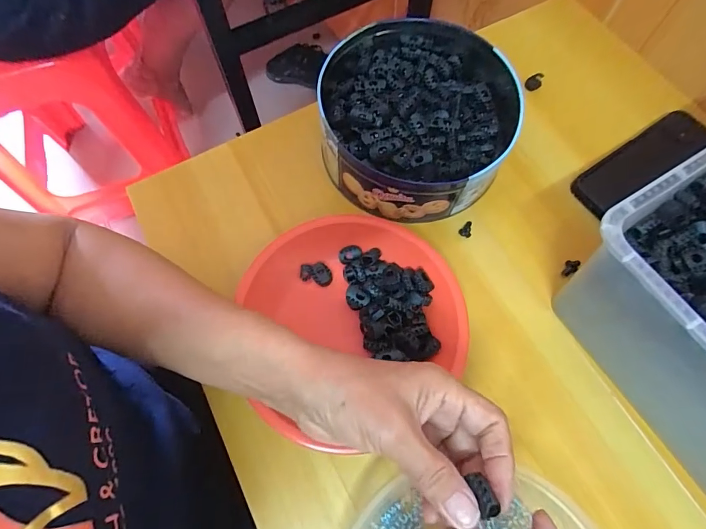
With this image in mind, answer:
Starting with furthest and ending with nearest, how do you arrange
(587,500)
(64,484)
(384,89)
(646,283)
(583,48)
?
(583,48)
(384,89)
(587,500)
(646,283)
(64,484)

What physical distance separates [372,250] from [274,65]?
950 millimetres

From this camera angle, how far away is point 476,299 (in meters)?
0.377

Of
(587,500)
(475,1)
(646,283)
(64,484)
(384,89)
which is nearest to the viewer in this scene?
(64,484)

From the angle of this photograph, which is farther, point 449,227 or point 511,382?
point 449,227

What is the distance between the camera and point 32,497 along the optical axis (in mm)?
173

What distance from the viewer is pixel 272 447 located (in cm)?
32.8

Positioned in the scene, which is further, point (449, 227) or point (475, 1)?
point (475, 1)

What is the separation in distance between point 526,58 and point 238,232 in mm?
427

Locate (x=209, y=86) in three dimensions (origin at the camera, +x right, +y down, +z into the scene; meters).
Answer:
(-0.373, -0.464, 1.017)

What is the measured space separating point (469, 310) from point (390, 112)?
7.91 inches

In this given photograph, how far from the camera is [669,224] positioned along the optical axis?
28.9 cm

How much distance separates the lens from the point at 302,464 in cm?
32.8

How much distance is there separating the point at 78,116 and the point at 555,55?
1125mm

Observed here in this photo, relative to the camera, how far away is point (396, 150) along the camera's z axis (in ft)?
1.179

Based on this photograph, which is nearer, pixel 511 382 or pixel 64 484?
pixel 64 484

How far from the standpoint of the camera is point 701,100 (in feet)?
1.437

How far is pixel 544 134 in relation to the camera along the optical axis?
429 millimetres

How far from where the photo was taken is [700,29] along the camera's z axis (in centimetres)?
40.6

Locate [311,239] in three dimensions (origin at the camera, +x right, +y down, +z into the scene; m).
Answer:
(-0.039, -0.024, 0.372)

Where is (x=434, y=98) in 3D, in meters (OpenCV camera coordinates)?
(0.080, -0.165, 0.389)

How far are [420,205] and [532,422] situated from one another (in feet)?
0.669

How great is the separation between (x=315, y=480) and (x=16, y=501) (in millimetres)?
205
